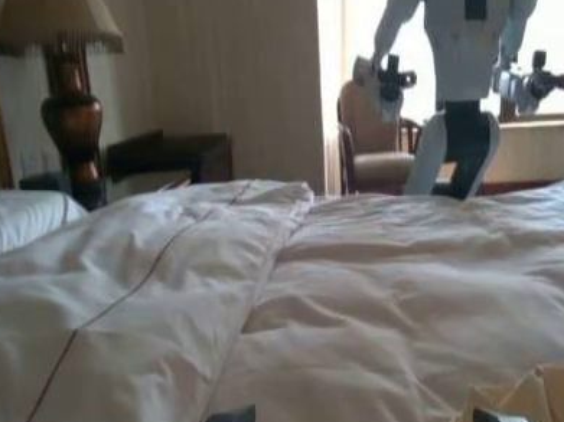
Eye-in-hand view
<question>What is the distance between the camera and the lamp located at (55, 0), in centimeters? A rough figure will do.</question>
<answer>Around 183 cm</answer>
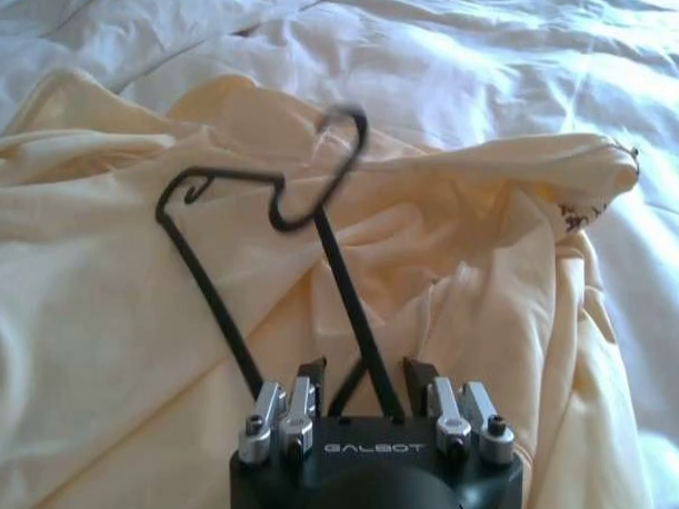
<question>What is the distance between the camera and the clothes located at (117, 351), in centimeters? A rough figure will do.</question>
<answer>Around 27 cm</answer>
